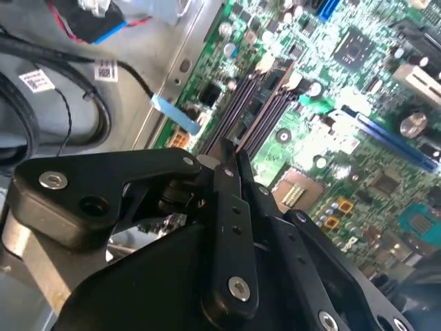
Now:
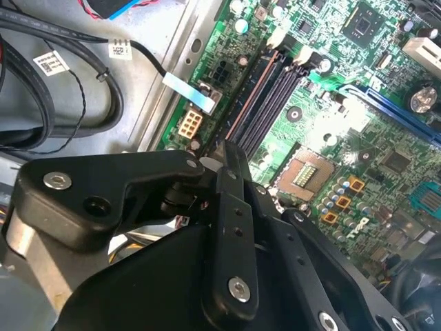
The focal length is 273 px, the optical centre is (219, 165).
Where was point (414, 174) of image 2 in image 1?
[403, 195]
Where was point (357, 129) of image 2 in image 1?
[347, 151]
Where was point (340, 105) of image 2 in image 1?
[330, 128]
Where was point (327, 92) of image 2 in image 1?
[317, 115]
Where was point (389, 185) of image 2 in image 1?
[378, 206]
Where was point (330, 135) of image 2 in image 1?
[319, 157]
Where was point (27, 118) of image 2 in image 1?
[12, 135]
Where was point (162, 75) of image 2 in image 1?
[150, 96]
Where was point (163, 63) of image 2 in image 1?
[151, 83]
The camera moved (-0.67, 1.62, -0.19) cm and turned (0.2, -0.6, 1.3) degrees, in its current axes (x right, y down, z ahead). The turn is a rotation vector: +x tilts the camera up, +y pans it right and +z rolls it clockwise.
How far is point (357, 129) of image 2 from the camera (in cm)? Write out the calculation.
Same point in image 1: (347, 151)
Lens distortion: small
Corrected for the turn = (347, 151) rotated by (-0.2, 0.6, -1.3) degrees = (350, 149)
Shift in y = 149 − 129 = 20 px
Pixels from centre = 149 − 165 = -16 px
Depth = (focal length × move down − pixels from centre × move ahead) / shift = (273 × 1.62 − (-16) × (-0.19)) / 20 = (442.26 − 3.04) / 20 = 439.22 / 20 = 22.0 cm
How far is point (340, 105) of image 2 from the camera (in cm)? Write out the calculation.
Same point in image 1: (330, 128)
Lens distortion: small
Corrected for the turn = (330, 128) rotated by (-0.2, 0.6, -1.3) degrees = (332, 126)
Shift in y = 126 − 105 = 21 px
Pixels from centre = 126 − 165 = -39 px
Depth = (focal length × move down − pixels from centre × move ahead) / shift = (273 × 1.62 − (-39) × (-0.19)) / 21 = (442.26 − 7.41) / 21 = 434.85 / 21 = 20.7 cm
